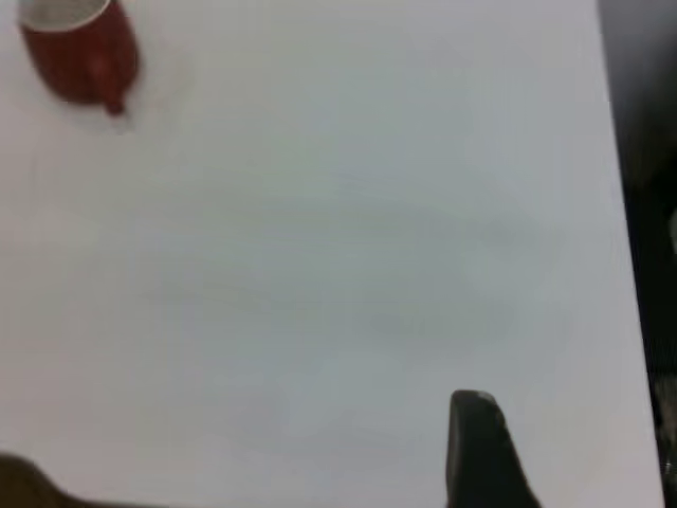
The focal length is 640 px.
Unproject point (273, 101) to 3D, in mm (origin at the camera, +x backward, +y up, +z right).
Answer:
(-608, 150, -56)

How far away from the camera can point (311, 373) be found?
48.1 centimetres

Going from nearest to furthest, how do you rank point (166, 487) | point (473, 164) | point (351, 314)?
point (166, 487) < point (351, 314) < point (473, 164)

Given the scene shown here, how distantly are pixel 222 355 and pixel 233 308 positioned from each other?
3.9 cm

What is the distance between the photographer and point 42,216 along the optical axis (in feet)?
1.781

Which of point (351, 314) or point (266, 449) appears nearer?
point (266, 449)

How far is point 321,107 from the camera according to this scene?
0.606 meters

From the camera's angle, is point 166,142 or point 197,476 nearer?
point 197,476

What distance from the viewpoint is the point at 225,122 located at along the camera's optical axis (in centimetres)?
59.5

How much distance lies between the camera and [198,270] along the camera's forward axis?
1.711ft

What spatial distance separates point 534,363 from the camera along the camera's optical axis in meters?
0.488

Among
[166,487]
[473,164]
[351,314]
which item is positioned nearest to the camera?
[166,487]

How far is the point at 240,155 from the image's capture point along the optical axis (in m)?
0.577

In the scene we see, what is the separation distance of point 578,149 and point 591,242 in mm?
97

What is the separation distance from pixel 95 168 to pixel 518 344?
0.386 metres

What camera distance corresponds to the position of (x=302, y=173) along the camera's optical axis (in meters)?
0.569

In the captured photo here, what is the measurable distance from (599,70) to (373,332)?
359 millimetres

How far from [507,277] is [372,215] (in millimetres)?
122

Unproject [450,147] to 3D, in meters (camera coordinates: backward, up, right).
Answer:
(-0.585, 0.102, 0.106)

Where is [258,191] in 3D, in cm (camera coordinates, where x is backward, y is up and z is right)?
(-55.9, 6.0, -6.4)

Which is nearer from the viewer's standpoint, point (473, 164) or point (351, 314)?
point (351, 314)

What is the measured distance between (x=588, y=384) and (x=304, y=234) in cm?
24.9

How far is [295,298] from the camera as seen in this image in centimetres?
51.1
